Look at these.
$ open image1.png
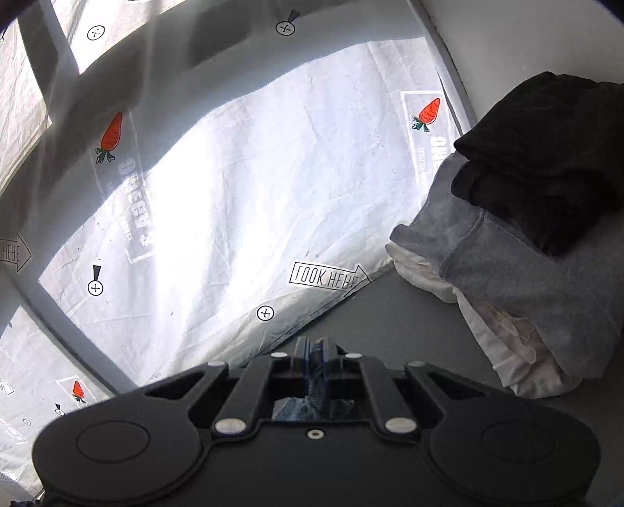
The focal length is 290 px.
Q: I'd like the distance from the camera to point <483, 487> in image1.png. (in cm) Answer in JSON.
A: {"estimate_cm": 3.4}
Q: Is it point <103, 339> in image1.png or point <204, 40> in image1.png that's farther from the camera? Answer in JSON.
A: {"estimate": "point <103, 339> in image1.png"}
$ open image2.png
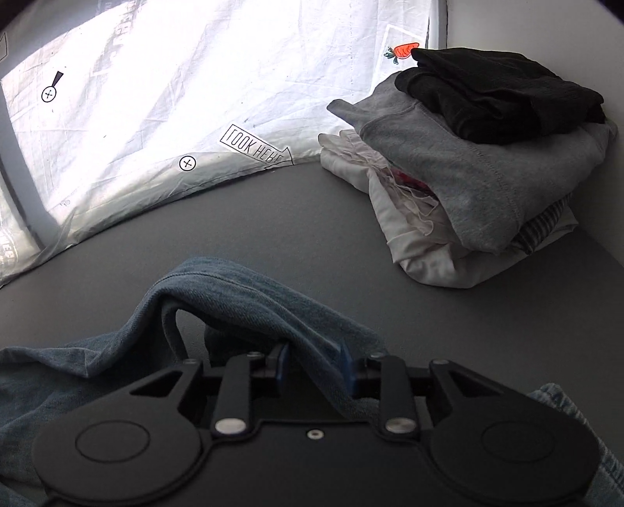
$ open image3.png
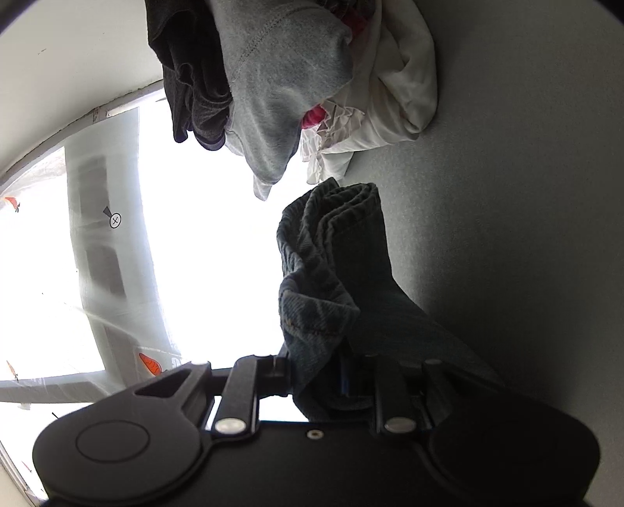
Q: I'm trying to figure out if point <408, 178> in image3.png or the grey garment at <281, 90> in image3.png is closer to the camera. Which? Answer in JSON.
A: {"estimate": "grey garment at <281, 90> in image3.png"}
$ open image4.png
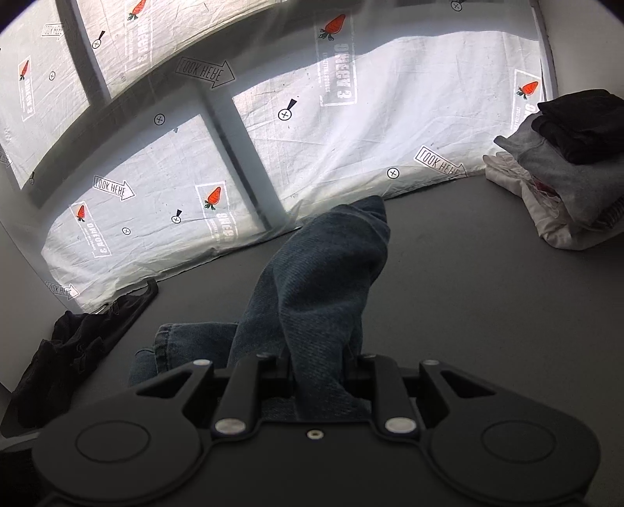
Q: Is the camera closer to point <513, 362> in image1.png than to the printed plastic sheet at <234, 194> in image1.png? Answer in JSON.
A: {"estimate": true}
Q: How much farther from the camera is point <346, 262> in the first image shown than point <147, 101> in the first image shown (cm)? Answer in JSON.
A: {"estimate_cm": 20.9}
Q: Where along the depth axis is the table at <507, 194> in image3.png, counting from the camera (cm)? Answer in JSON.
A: {"estimate_cm": 12.2}
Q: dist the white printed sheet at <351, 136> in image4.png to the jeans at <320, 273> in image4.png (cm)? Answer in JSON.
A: {"estimate_cm": 56.4}
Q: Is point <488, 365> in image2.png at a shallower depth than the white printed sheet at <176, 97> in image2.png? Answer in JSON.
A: {"estimate": true}
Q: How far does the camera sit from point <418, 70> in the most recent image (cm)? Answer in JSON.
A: {"estimate_cm": 49.3}
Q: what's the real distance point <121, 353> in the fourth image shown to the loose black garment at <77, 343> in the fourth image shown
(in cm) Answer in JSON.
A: {"estimate_cm": 14.7}
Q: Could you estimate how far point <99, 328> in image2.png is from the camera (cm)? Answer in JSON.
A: {"estimate_cm": 25.5}
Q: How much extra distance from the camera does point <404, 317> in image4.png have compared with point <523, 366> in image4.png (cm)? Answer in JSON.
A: {"estimate_cm": 12.8}
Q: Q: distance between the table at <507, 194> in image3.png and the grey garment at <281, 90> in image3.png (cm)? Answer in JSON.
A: {"estimate_cm": 12.9}
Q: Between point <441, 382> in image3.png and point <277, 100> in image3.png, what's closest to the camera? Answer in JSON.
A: {"estimate": "point <441, 382> in image3.png"}
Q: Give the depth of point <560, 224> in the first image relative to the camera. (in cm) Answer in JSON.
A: {"estimate_cm": 15.4}
